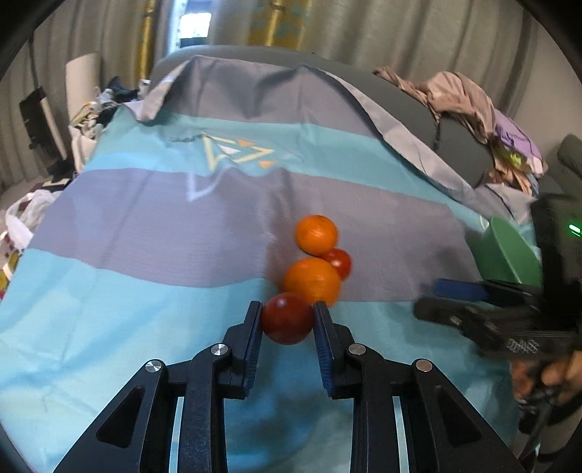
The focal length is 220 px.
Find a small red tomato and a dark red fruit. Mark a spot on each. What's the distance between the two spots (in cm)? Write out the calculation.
Small red tomato: pixel (339, 263), depth ≈ 19.9 cm
Dark red fruit: pixel (287, 320), depth ≈ 10.5 cm
Difference in the image plane ≈ 5.1 cm
Depth difference = 19.9 − 10.5 = 9.4 cm
Total distance = √(difference in the image plane² + depth difference²) = √(5.1² + 9.4²) = 10.7 cm
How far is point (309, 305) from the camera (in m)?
0.116
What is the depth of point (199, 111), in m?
0.403
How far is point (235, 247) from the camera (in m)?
0.196
